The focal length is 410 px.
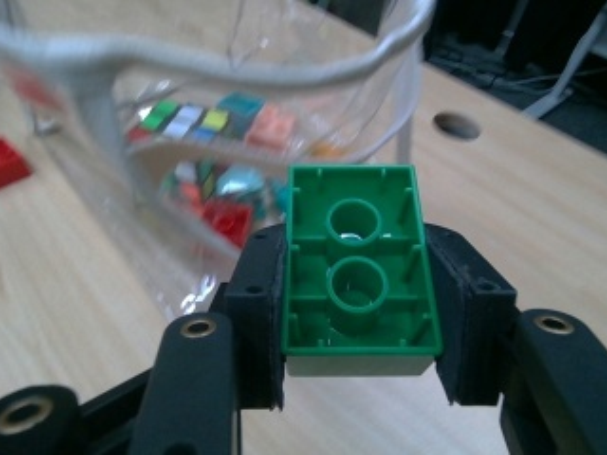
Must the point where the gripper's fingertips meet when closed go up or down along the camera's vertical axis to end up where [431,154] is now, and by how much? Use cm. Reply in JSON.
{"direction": "up", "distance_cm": 7.5}

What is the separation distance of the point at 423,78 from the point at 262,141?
244mm

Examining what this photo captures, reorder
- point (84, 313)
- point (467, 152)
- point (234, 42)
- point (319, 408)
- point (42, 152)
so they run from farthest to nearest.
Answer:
point (234, 42), point (467, 152), point (42, 152), point (84, 313), point (319, 408)

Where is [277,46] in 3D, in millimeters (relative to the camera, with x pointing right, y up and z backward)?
(-30, 217, -494)

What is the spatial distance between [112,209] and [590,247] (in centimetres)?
37.1

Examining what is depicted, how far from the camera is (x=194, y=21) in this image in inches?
20.48

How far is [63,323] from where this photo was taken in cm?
24.2

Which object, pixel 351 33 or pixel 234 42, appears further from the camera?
pixel 351 33

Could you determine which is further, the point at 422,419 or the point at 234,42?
the point at 234,42

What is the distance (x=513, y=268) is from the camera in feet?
0.988

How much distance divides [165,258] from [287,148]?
0.480 ft

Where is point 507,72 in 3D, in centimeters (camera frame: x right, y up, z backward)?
(98.1, 74.4, -194.2)

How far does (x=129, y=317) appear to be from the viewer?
24.8cm

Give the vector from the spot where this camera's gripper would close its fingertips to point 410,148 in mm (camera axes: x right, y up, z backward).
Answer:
(88, 81, -273)

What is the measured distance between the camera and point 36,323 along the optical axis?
0.790 ft

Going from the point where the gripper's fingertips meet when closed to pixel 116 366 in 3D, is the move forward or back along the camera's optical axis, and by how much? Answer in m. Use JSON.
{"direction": "forward", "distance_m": 0.117}

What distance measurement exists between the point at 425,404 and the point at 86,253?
23.2 cm

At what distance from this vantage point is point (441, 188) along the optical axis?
13.93 inches

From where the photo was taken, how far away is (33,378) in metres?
0.221

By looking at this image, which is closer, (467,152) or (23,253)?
(23,253)

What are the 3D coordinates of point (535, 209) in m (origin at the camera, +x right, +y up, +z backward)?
(0.200, 0.016, -0.348)

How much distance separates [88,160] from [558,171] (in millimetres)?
421

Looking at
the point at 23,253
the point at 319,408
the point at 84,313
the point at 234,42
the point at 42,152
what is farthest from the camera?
the point at 234,42

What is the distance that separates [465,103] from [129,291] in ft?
1.282

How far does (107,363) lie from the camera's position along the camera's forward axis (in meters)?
0.229

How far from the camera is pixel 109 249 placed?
0.279m

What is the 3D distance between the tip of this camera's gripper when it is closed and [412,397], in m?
0.158
